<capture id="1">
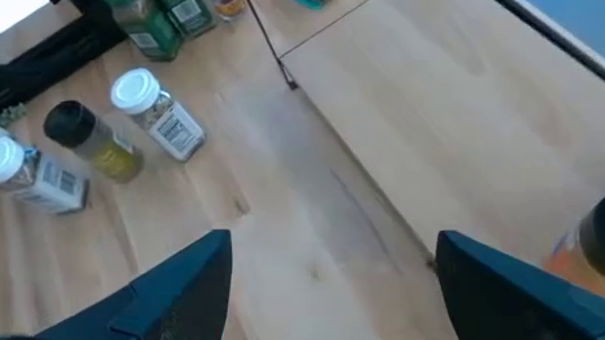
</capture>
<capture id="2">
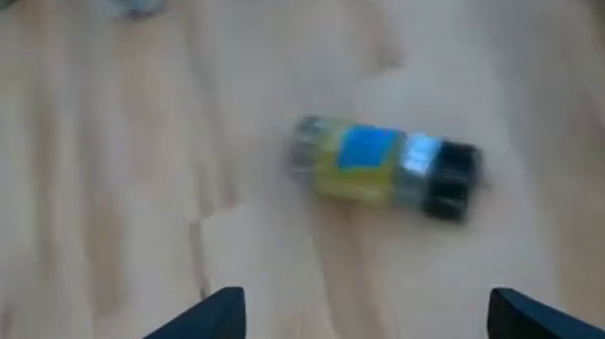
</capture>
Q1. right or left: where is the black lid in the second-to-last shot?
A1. left

